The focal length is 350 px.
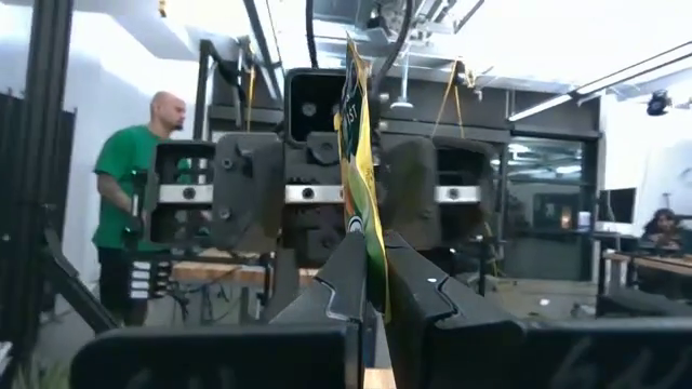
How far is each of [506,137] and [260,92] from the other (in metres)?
3.42

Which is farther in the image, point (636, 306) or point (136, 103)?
point (136, 103)

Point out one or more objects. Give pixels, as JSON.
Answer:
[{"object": "green-and-yellow tea sachet", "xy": [361, 151]}]

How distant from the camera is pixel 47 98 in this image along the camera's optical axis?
0.49m

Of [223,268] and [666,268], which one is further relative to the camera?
[666,268]

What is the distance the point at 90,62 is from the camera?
3.15m

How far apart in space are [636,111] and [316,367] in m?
6.03

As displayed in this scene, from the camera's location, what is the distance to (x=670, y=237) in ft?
10.59

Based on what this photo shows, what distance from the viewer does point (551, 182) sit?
16.088ft

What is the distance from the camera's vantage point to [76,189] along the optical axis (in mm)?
3097

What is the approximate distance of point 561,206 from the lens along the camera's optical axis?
4863 mm

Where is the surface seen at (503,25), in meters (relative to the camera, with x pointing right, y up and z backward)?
(1.665, 1.746, -3.643)

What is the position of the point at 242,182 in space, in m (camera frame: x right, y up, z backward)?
(-0.049, 0.005, -0.169)

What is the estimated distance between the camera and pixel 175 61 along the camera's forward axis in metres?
3.79

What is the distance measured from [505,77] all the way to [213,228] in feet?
17.62

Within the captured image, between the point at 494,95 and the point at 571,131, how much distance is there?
1187 millimetres

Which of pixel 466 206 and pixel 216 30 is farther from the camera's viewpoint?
pixel 216 30

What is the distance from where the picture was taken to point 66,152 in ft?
9.70
